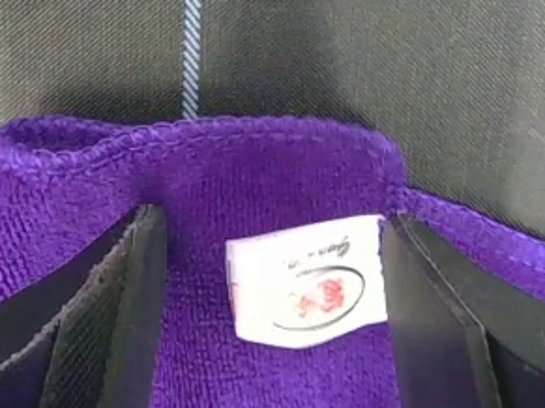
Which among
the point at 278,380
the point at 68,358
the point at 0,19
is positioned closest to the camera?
the point at 68,358

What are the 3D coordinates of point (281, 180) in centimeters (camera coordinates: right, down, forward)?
(0.2, -0.5, 14.8)

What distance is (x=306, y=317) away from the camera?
0.519ft

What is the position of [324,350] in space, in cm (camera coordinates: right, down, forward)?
(1.1, 3.1, 16.1)

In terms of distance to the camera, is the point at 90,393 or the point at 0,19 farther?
the point at 0,19

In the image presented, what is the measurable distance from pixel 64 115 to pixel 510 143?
91 millimetres

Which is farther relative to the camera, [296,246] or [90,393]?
[296,246]

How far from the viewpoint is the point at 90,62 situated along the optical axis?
144 mm

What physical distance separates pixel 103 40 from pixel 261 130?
3.6 cm

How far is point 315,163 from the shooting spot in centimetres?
14.6

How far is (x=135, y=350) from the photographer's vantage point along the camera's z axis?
12.4 cm

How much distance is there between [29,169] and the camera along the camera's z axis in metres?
0.14

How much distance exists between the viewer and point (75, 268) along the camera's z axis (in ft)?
0.37

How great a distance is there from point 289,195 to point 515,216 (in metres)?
0.05

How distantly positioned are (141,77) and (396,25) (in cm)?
5.1

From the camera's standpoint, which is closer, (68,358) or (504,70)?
(68,358)

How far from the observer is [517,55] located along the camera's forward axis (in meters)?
0.14

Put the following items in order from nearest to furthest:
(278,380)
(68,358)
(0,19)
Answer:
(68,358) < (0,19) < (278,380)

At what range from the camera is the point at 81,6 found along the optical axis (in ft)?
0.46

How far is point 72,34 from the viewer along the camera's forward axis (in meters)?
0.14

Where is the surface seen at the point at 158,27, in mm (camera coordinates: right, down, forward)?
(-22, -35, 142)

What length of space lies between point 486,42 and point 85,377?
98mm
